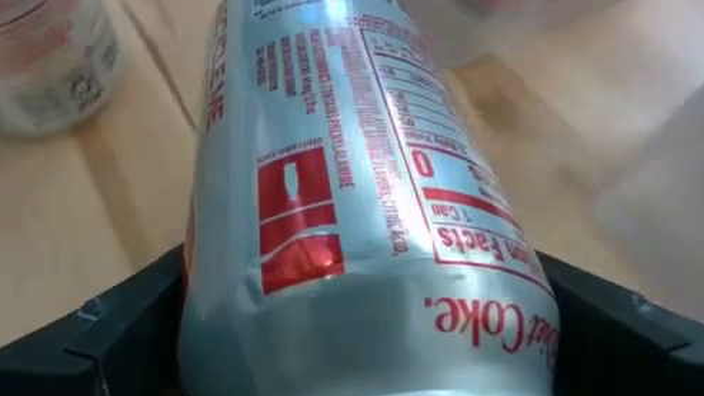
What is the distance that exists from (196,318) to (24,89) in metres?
0.149

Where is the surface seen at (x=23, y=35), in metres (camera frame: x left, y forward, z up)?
(0.110, 0.145, 0.055)

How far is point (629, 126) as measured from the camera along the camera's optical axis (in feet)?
0.746

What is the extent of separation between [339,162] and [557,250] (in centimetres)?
15.3

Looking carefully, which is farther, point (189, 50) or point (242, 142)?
point (189, 50)

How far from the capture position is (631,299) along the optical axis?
0.266ft

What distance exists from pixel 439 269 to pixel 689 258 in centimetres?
19.2

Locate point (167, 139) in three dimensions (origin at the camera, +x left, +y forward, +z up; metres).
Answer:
(0.077, 0.187, 0.024)

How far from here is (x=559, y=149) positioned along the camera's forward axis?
0.708 ft

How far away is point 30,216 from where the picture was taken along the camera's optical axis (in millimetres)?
166

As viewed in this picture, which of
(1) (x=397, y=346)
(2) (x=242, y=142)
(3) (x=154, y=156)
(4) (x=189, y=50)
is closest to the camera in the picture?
(1) (x=397, y=346)

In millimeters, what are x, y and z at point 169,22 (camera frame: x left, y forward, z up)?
(86, 210, 83)

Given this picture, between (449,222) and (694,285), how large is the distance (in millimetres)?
184

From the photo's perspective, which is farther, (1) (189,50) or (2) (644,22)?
(2) (644,22)

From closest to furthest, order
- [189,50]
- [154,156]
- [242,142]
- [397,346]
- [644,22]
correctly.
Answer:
[397,346]
[242,142]
[154,156]
[189,50]
[644,22]

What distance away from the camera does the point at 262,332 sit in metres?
0.061

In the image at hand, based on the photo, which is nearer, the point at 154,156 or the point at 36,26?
the point at 36,26

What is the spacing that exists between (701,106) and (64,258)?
0.296m

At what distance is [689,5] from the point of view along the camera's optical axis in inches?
10.57

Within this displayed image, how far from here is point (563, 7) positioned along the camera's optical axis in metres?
0.253

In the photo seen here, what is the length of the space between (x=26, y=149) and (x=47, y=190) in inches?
0.87

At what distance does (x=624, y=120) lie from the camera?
0.228 meters

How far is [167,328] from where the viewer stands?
0.263 feet
